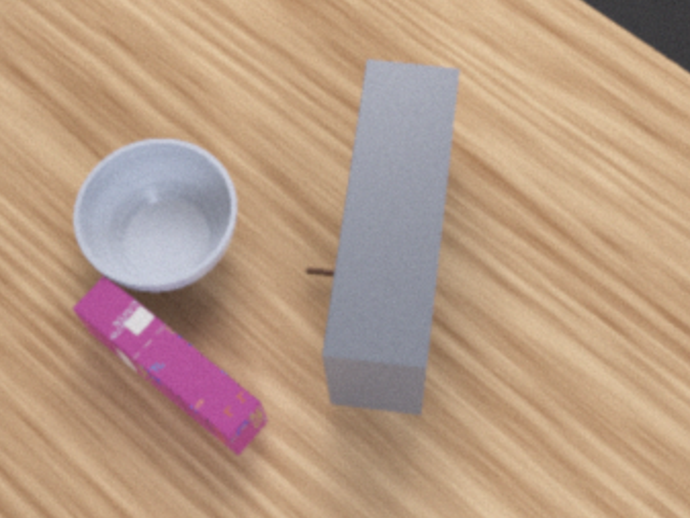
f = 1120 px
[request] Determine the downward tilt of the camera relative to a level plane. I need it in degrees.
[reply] 67 deg
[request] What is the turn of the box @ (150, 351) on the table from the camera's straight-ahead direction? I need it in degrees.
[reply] 46 deg
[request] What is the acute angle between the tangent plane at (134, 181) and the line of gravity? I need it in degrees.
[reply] 31 deg
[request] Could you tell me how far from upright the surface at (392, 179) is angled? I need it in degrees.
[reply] 90 deg
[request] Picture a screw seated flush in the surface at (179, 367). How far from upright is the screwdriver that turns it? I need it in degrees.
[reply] 0 deg
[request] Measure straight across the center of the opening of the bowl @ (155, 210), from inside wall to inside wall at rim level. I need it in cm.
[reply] 9.6 cm
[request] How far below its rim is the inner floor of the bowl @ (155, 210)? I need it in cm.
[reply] 4.3 cm
